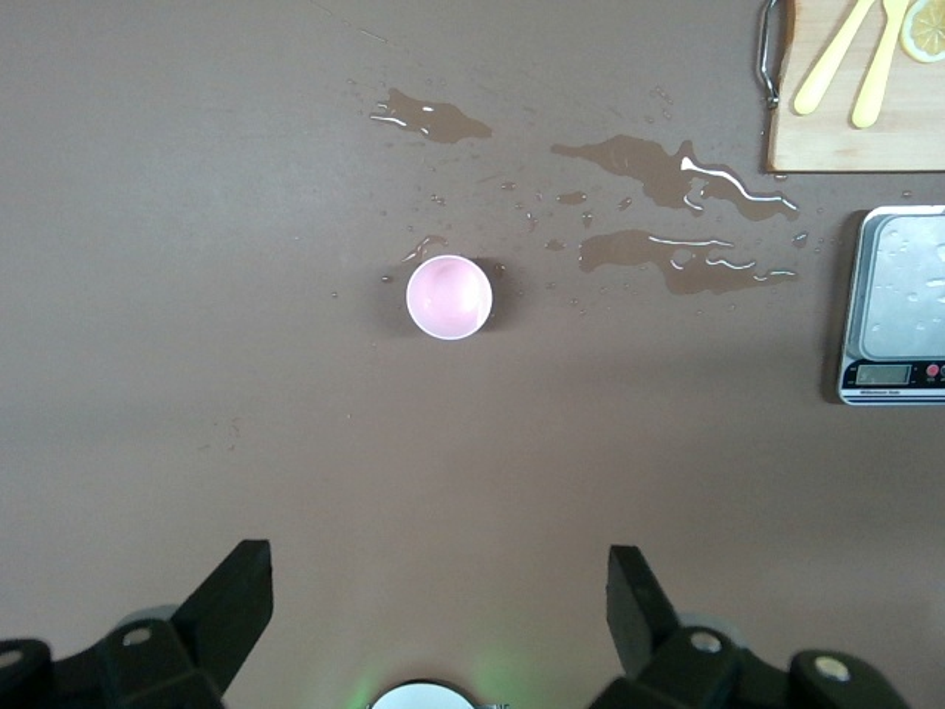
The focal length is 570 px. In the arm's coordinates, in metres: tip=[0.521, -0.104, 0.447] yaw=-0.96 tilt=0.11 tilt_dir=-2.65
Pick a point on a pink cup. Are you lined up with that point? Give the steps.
Pink cup: at (448, 288)
Spot straight below the gripper: (472, 335)
Offset right in the image ≈ -0.022 m
Offset up in the image ≈ 0.053 m
Image right, in the arm's axes = (cos(yaw), sin(yaw)) = (cos(-0.96), sin(-0.96)) = (0.574, -0.819)
Image up, in the arm's axes = (-sin(yaw), cos(yaw)) = (0.819, 0.574)
Move = offset right × image right + offset up × image up = -0.022 × (0.574, -0.819) + 0.053 × (0.819, 0.574) = (0.031, 0.048) m
Target = tip + move = (0.521, -0.104) + (0.031, 0.048) = (0.552, -0.056) m
Distance to move = √(0.031² + 0.048²) = 0.057 m
Lined up (within 0.02 m)? 0.057 ≥ 0.02, so no
